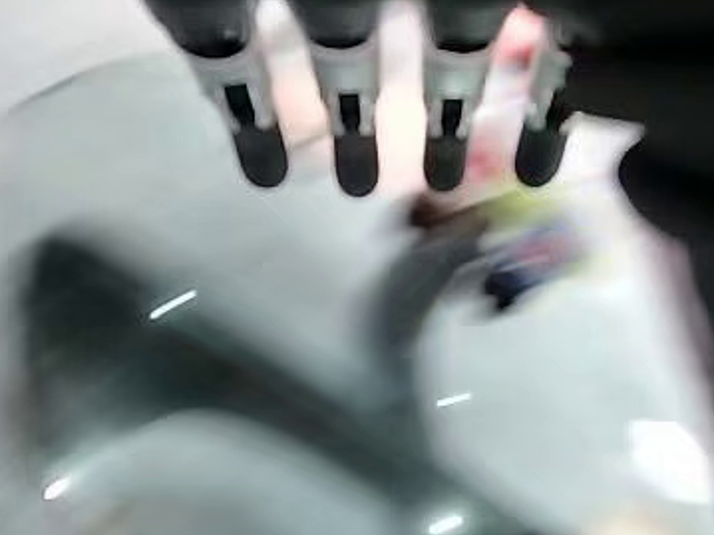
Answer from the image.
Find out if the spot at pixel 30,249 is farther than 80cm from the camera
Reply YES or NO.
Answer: NO
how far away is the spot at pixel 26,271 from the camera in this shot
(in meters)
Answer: Approximately 0.422m
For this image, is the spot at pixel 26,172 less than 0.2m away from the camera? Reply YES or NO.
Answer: NO
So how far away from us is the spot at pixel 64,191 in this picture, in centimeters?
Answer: Approximately 44.0cm
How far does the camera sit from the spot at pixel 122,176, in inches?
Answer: Approximately 18.6in
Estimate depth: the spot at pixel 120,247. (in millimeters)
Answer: Approximately 436mm
